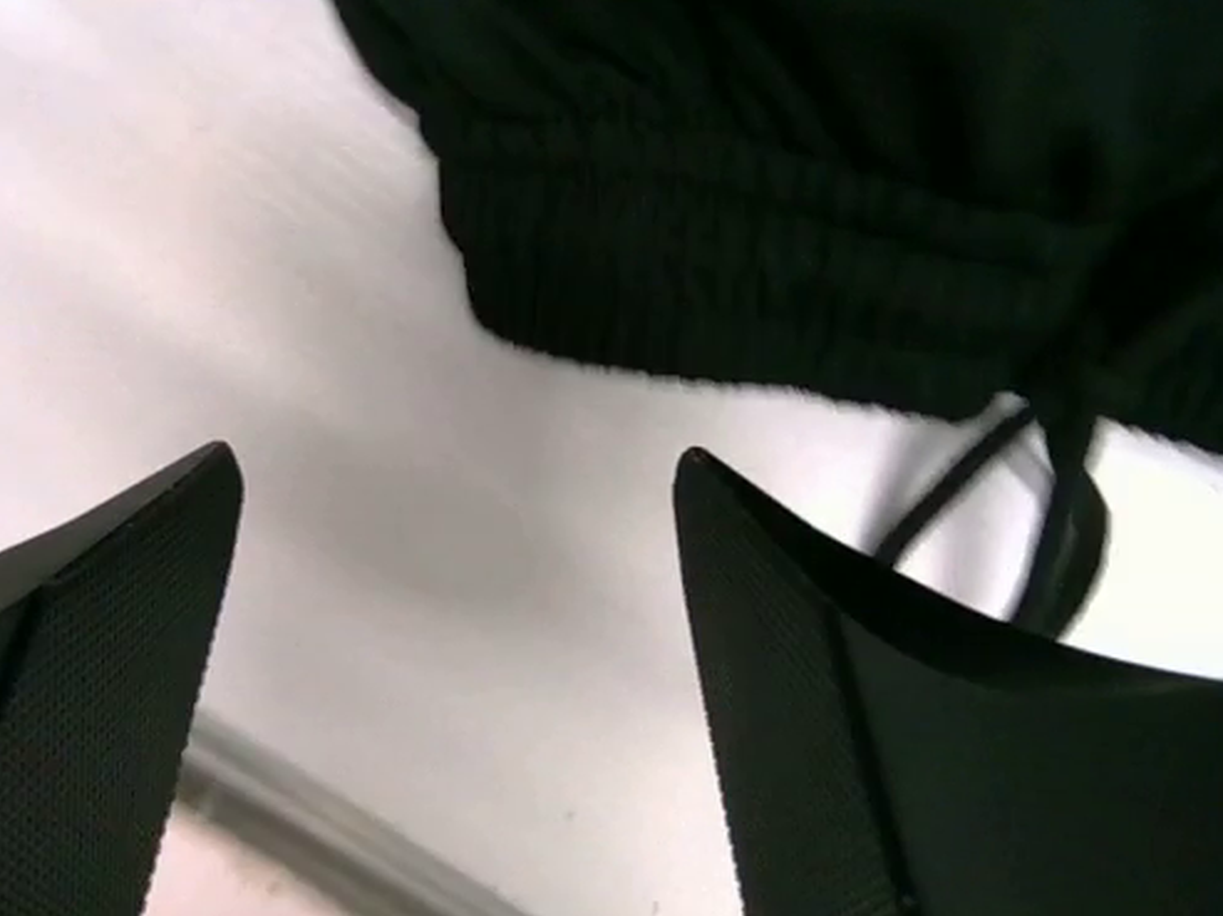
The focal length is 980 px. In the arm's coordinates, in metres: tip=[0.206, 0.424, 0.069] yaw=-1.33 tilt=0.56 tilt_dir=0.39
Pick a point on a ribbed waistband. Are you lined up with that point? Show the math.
Ribbed waistband: at (767, 259)
Spot straight below the gripper: (487, 357)
Gap right in the picture ≈ 0.052 m
Gap up in the picture ≈ 0.024 m
Picture right, in the arm's axes = (cos(yaw), sin(yaw)) = (cos(-1.33), sin(-1.33)) = (0.238, -0.971)
Picture up, in the arm's axes = (-sin(yaw), cos(yaw)) = (0.971, 0.238)
Move = gap right * picture right + gap up * picture up = 0.052 * (0.238, -0.971) + 0.024 * (0.971, 0.238) = (0.036, -0.045) m
Target = tip + move = (0.206, 0.424) + (0.036, -0.045) = (0.242, 0.379) m
Length of the move = sqrt(0.036^2 + (-0.045)^2) = 0.058 m
Lined up (within 0.02 m)? 0.058 >= 0.02, so no
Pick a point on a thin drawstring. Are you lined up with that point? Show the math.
Thin drawstring: at (1062, 517)
Spot straight below the gripper: (487, 357)
Gap right in the picture ≈ 0.118 m
Gap up in the picture ≈ -0.028 m
Picture right, in the arm's axes = (cos(yaw), sin(yaw)) = (cos(-1.33), sin(-1.33)) = (0.238, -0.971)
Picture up, in the arm's axes = (-sin(yaw), cos(yaw)) = (0.971, 0.238)
Move = gap right * picture right + gap up * picture up = 0.118 * (0.238, -0.971) + (-0.028) * (0.971, 0.238) = (0.001, -0.121) m
Target = tip + move = (0.206, 0.424) + (0.001, -0.121) = (0.207, 0.303) m
Length of the move = sqrt(0.001^2 + (-0.121)^2) = 0.121 m
Lined up (within 0.02 m)? 0.121 >= 0.02, so no
